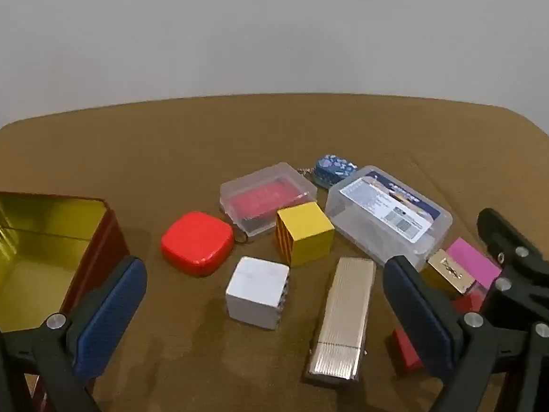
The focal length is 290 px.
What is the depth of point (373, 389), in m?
0.115
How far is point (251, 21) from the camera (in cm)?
39.3
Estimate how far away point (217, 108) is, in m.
0.420
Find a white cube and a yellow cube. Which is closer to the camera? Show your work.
White cube: at (258, 292), depth ≈ 14.8 cm
Yellow cube: at (304, 236), depth ≈ 18.7 cm
Comparison: 14.8 < 18.7
Closer to the camera: white cube
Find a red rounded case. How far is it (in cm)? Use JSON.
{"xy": [196, 243], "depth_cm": 19.5}
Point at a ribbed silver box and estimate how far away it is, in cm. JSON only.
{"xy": [342, 320], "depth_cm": 14.2}
